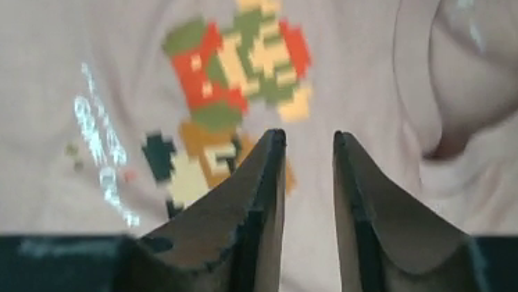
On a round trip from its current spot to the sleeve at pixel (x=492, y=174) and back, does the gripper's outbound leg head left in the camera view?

no

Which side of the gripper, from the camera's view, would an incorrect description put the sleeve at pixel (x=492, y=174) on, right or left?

left

